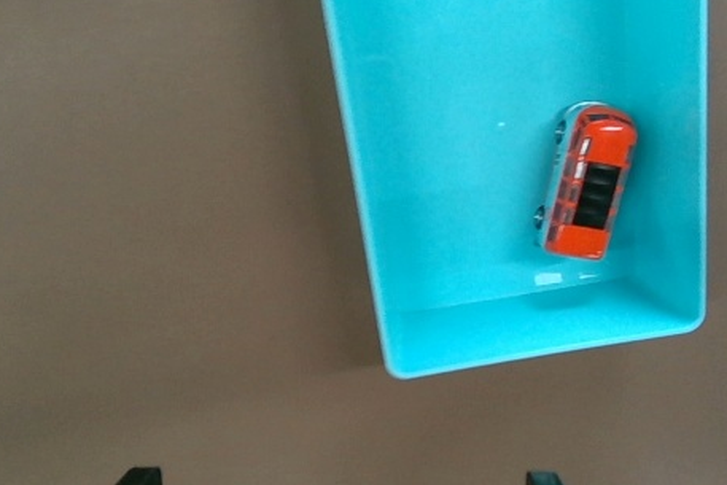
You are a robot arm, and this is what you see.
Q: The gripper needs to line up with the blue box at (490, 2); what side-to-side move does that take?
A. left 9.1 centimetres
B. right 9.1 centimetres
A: B
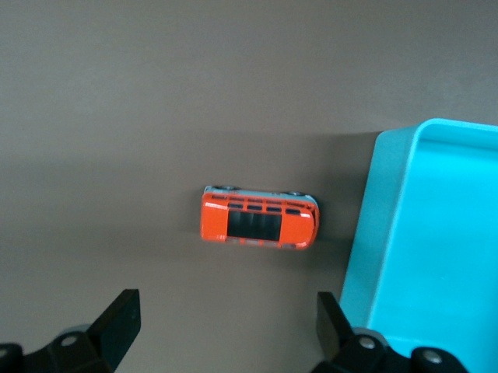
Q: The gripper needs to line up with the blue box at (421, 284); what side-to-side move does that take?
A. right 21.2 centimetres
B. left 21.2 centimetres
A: A
